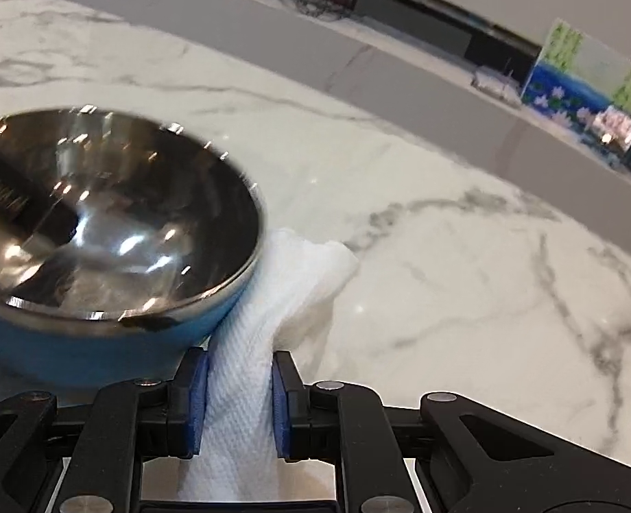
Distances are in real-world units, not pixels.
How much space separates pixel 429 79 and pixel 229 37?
0.625 m

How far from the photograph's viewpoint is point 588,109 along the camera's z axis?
55.51 inches

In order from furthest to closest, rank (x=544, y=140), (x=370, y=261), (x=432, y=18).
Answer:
(x=432, y=18) > (x=544, y=140) > (x=370, y=261)

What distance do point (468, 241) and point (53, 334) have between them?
0.334 m

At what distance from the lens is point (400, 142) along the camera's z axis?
0.509 metres

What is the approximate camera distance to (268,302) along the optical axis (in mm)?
152

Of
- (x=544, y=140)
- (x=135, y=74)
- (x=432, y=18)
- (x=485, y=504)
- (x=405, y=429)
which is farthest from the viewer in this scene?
(x=432, y=18)

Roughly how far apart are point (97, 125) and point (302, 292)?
4.82 inches

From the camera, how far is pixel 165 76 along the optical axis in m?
0.462

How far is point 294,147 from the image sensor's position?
16.54 inches

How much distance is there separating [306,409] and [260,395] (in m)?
0.030

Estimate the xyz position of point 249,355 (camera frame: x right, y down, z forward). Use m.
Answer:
(-0.017, 0.027, 0.136)

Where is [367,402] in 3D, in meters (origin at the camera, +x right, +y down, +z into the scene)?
(0.010, 0.027, 0.093)

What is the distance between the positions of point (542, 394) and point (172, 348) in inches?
9.17

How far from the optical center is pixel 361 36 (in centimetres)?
141.8

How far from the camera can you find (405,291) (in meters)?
0.314

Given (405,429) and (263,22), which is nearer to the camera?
(405,429)

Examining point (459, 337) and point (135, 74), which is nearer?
point (459, 337)

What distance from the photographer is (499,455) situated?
80 mm

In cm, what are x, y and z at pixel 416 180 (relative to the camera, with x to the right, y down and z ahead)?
(9.1, -6.6, 44.9)

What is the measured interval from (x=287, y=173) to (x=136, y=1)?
59.28 inches

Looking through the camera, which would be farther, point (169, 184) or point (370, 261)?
point (370, 261)

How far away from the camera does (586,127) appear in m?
1.371
